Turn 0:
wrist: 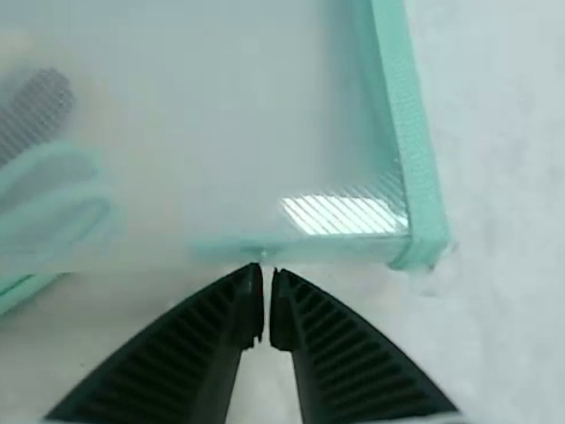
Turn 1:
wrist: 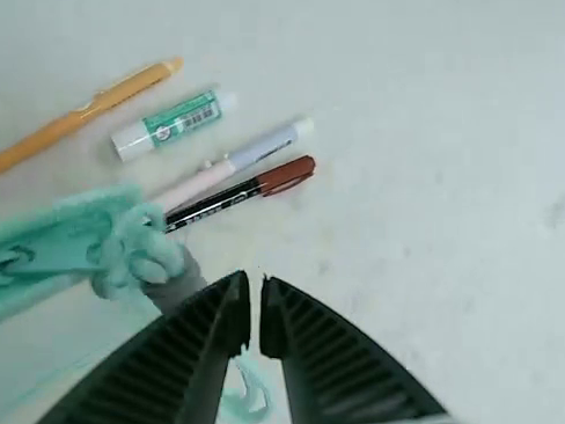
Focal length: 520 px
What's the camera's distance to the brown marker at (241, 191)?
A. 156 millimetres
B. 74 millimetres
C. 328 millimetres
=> C.
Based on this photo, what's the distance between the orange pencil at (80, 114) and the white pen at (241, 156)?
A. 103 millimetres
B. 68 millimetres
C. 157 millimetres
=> A.
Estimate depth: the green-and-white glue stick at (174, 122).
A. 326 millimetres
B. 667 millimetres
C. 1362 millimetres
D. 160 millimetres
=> A.
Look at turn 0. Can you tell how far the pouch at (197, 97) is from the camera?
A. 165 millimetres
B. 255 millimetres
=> A.
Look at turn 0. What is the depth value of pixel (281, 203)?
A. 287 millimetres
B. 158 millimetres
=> B.
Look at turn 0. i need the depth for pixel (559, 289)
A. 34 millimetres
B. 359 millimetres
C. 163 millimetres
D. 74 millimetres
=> C.
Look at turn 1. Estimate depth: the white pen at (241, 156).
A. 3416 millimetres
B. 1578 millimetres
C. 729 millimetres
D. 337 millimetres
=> D.
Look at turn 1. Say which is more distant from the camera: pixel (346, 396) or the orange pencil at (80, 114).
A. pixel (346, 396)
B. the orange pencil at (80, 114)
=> B.
